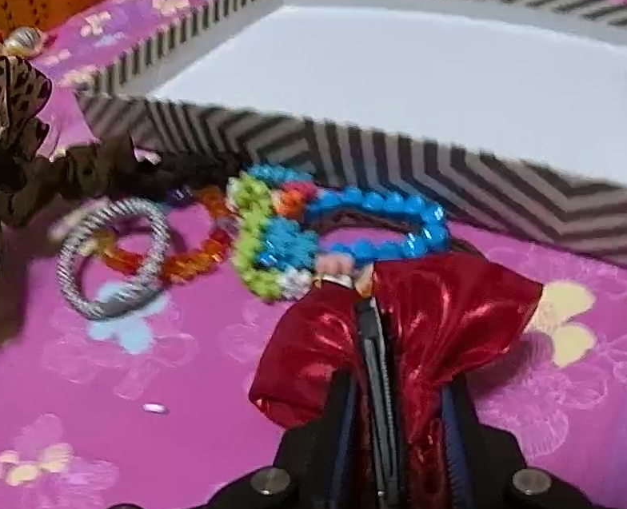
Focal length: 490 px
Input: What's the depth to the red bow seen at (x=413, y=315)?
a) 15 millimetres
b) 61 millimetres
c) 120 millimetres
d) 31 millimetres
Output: c) 120 millimetres
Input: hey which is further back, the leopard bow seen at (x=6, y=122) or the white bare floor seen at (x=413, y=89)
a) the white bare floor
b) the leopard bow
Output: a) the white bare floor
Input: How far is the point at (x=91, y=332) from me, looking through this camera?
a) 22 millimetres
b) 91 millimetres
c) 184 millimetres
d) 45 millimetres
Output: c) 184 millimetres
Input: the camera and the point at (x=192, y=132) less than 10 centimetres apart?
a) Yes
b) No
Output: b) No
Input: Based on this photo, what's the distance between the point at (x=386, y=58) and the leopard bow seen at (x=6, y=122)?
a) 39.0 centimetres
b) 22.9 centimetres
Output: b) 22.9 centimetres
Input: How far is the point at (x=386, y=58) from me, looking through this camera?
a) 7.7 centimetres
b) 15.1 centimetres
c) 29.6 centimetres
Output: c) 29.6 centimetres
